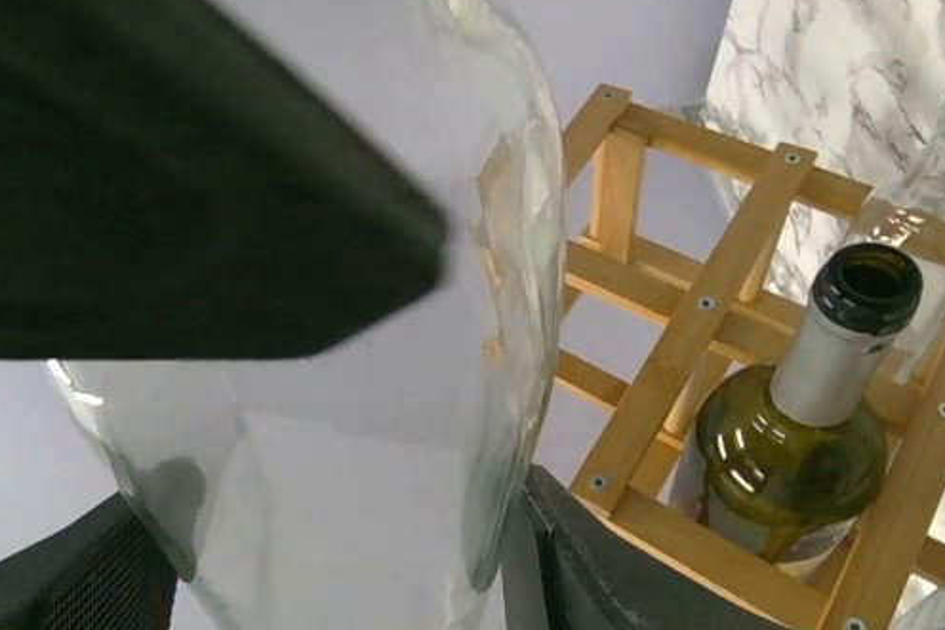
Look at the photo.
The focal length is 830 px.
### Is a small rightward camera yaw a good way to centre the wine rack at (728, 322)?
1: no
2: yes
2

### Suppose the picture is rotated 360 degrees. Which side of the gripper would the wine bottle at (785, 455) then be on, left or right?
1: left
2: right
2

